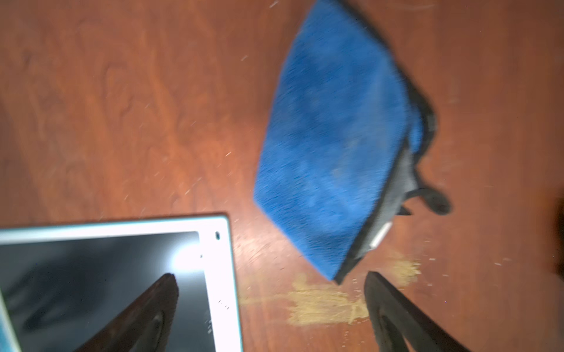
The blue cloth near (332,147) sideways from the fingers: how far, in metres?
About 0.043 m to the right, I think.
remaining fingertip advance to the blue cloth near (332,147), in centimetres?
7.9 cm forward.
